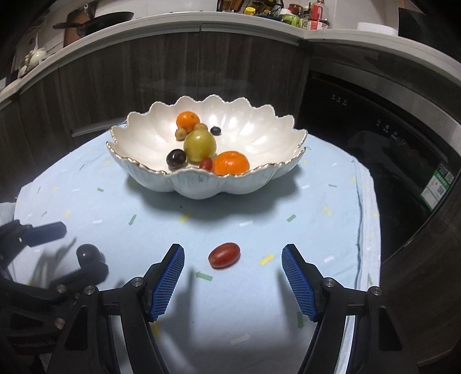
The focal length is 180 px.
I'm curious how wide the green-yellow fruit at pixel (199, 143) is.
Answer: 4.5 cm
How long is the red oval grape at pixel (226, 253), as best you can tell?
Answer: 2.9 cm
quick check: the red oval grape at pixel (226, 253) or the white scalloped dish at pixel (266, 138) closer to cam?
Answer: the red oval grape
